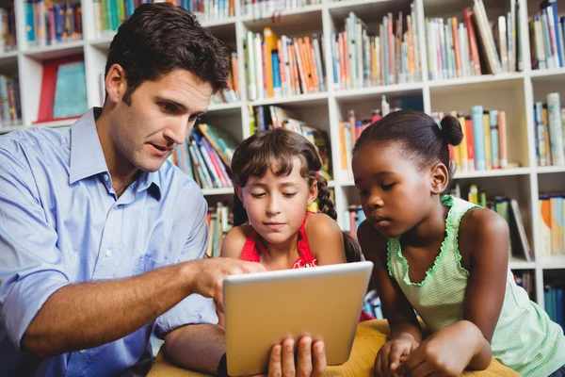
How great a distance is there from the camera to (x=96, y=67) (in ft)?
8.90

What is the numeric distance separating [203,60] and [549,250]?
2.02 meters

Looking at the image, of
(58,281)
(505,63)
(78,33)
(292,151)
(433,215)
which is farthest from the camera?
(78,33)

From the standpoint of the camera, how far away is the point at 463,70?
2275 mm

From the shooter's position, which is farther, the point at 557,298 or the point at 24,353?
the point at 557,298

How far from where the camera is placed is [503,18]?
2168 mm

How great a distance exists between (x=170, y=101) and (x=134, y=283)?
56 centimetres

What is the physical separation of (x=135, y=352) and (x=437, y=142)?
40.4 inches

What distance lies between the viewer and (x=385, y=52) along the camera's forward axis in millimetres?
2336

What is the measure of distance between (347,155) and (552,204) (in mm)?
1064

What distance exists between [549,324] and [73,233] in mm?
1341

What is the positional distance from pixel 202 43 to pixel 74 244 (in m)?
0.65

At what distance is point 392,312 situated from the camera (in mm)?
1124

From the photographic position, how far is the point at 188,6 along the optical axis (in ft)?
8.48

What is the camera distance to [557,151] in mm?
2186

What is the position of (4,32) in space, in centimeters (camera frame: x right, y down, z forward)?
(-180, -101, 284)

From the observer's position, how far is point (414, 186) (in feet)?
3.50

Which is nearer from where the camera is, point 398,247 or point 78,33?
point 398,247

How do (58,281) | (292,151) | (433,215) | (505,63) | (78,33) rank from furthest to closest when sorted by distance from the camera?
(78,33), (505,63), (292,151), (433,215), (58,281)

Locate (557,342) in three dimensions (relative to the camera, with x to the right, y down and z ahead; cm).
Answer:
(74, 42, 119)

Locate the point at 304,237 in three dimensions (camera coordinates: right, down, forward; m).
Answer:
(0.07, 0.16, 1.46)

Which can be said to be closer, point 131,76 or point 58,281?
point 58,281

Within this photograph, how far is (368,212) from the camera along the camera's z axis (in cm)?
107
